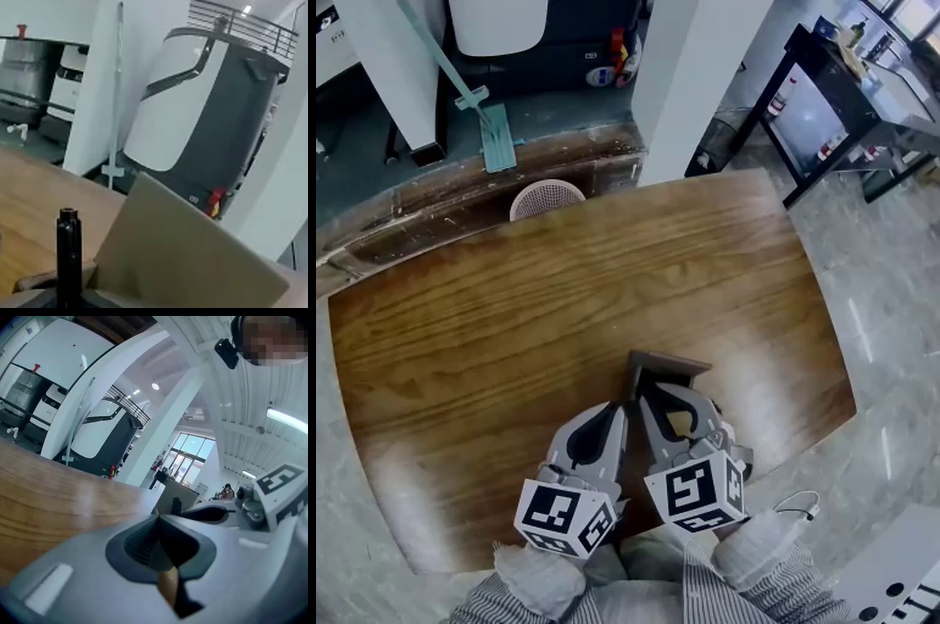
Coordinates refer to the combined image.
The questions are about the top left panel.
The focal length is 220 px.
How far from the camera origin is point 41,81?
187.2cm

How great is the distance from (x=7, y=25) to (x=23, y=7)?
0.195 meters

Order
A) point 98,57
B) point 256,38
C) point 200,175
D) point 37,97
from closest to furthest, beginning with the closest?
1. point 98,57
2. point 200,175
3. point 37,97
4. point 256,38

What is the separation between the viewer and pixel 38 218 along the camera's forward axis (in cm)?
26.5

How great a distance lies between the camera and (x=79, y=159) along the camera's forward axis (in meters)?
1.081

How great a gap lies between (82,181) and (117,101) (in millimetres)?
703

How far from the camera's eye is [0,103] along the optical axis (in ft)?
6.110

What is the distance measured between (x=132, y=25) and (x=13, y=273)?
3.940 ft

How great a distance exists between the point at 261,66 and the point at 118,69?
675 millimetres

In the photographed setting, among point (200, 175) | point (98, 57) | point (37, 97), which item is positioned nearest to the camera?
point (98, 57)

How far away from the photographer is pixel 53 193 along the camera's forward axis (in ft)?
1.108

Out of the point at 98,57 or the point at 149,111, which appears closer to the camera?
the point at 98,57

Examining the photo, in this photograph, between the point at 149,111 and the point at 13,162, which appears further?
the point at 149,111

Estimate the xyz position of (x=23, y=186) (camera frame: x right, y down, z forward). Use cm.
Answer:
(-21.4, 5.3, 32.2)

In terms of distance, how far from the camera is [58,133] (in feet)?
5.671

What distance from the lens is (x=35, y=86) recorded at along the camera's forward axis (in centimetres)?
185.1

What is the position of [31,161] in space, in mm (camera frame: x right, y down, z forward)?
(-257, 12, 419)

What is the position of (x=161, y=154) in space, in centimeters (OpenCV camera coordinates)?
(4.0, 0.0, 122.8)

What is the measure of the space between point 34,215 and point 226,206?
3.722 feet

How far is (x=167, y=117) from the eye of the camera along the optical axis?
120.2cm

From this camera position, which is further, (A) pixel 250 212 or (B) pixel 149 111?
(B) pixel 149 111

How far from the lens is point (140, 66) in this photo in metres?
1.534

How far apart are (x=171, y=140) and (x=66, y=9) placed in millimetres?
1051
